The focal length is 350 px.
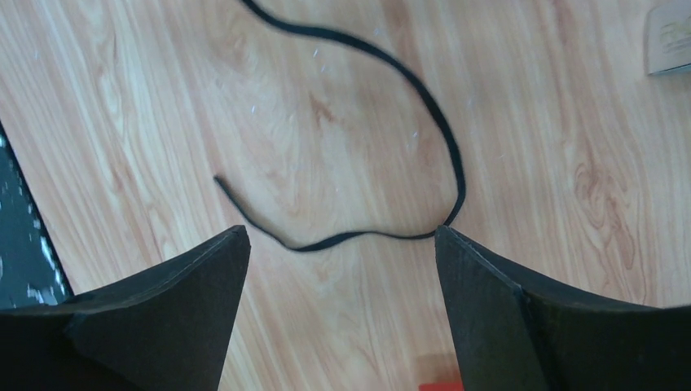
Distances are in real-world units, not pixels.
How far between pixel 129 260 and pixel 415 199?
20.0cm

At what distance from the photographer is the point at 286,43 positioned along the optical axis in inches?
8.71

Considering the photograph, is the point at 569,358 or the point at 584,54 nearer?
the point at 569,358

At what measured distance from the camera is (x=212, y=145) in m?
0.229

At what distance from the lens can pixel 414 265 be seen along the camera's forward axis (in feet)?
0.789

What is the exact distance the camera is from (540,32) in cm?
22.1

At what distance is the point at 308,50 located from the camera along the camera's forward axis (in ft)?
0.727

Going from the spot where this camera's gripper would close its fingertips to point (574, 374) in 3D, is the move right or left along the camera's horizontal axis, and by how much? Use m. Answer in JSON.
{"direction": "right", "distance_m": 0.047}

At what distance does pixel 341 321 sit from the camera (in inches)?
9.67

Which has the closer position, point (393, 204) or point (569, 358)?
point (569, 358)

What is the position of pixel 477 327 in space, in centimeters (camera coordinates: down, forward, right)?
(3.9, 10.2, 4.0)

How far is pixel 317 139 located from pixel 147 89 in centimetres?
11.4

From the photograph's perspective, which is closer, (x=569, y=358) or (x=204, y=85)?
(x=569, y=358)

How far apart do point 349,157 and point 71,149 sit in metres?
0.184

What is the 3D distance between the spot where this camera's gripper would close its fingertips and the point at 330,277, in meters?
0.100

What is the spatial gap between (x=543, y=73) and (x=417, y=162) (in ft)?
0.323

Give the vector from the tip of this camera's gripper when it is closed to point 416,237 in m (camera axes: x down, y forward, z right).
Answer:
(0.012, 0.088, 0.057)

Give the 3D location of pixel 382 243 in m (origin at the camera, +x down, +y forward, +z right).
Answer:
(0.034, 0.238, 0.028)

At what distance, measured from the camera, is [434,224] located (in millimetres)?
237

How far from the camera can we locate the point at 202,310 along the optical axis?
4.00 inches

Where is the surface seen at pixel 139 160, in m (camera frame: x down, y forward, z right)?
(-0.022, 0.230, -0.134)

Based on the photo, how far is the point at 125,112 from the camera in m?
0.226

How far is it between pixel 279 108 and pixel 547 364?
7.83 inches

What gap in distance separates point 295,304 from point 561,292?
7.61 inches

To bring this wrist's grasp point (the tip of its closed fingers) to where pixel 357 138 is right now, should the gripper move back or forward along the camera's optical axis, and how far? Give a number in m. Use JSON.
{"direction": "forward", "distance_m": 0.080}
